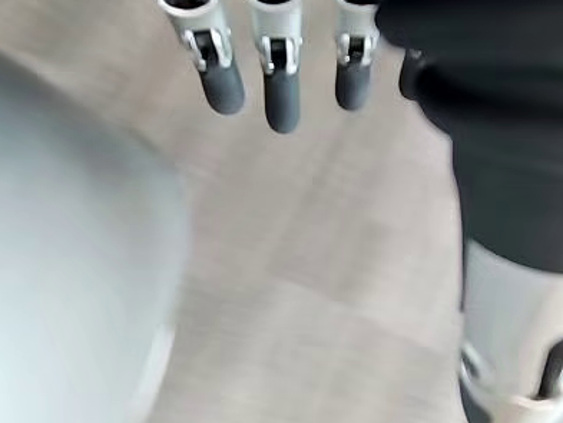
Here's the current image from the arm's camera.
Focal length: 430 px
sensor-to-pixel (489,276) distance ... 2.7 in
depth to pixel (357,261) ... 27.7 in
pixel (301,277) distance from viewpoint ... 26.4 in
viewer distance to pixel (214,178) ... 24.3 in
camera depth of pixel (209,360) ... 24.6 in
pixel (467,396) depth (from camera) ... 3.5 in
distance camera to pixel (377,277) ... 28.2 in
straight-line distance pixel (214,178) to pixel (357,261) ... 10.5 in
